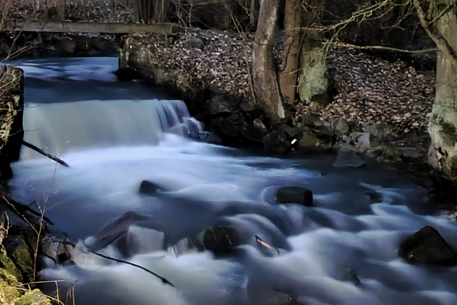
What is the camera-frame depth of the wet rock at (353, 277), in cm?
720.7
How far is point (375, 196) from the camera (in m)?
9.88
